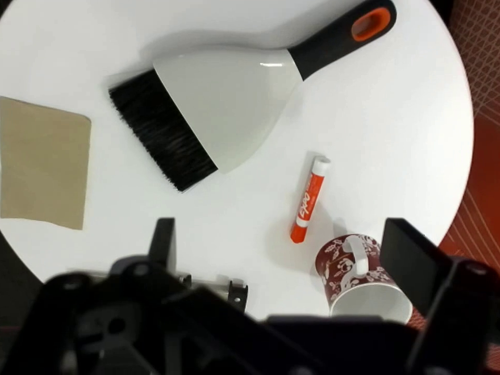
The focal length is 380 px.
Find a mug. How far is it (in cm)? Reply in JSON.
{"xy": [341, 266], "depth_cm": 45.5}
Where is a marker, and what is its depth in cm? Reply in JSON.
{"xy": [308, 201], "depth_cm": 45.7}
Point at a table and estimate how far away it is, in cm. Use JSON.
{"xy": [416, 140], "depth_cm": 43.3}
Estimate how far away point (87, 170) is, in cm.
47.3
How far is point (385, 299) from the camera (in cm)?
47.3
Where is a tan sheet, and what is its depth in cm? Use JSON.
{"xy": [43, 164], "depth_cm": 47.2}
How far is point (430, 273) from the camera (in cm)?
12.6
